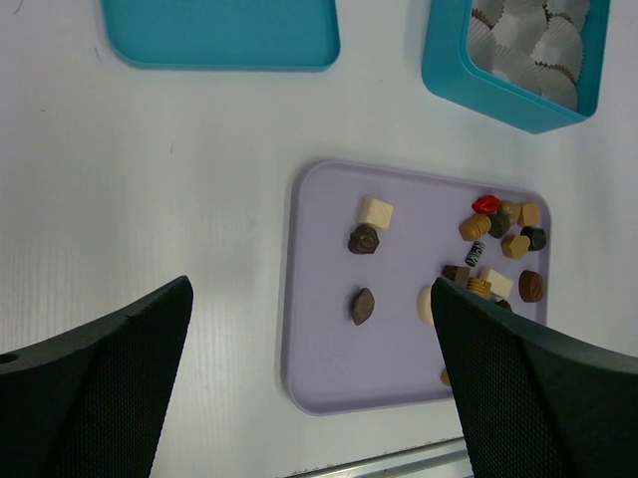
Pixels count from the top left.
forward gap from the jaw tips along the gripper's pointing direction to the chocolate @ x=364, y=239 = 14 cm
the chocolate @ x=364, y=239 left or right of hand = Right
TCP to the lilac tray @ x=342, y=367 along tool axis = 5 cm
